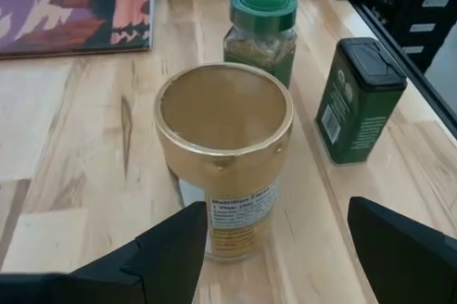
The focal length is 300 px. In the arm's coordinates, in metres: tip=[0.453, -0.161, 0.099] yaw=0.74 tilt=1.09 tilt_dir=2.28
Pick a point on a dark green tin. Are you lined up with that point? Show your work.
Dark green tin: at (359, 98)
Where the gripper would land if lowered straight down: (256, 301)
Error right in the image ≈ 0.064 m
Error up in the image ≈ 0.108 m
Image right, in the arm's axes = (cos(yaw), sin(yaw)) = (cos(0.74), sin(0.74)) = (0.738, 0.674)
Image up, in the arm's axes = (-sin(yaw), cos(yaw)) = (-0.674, 0.738)
Move = error right × image right + error up × image up = 0.064 × (0.738, 0.674) + 0.108 × (-0.674, 0.738) = (-0.026, 0.123) m
Goal = tip + move = (0.453, -0.161) + (-0.026, 0.123) = (0.427, -0.038) m
Length of the move = √((-0.026)² + 0.123²) = 0.126 m
Lined up (within 0.02 m)? 0.126 ≥ 0.02, so no
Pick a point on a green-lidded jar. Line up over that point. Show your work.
Green-lidded jar: at (262, 30)
Where the gripper would land if lowered straight down: (256, 301)
Error right in the image ≈ -0.003 m
Error up in the image ≈ 0.132 m
Image right, in the arm's axes = (cos(yaw), sin(yaw)) = (cos(0.74), sin(0.74)) = (0.738, 0.674)
Image up, in the arm's axes = (-sin(yaw), cos(yaw)) = (-0.674, 0.738)
Move = error right × image right + error up × image up = -0.003 × (0.738, 0.674) + 0.132 × (-0.674, 0.738) = (-0.091, 0.095) m
Goal = tip + move = (0.453, -0.161) + (-0.091, 0.095) = (0.362, -0.066) m
Length of the move = √((-0.091)² + 0.095²) = 0.132 m
Lined up to begin with (within 0.02 m)? 0.132 ≥ 0.02, so no
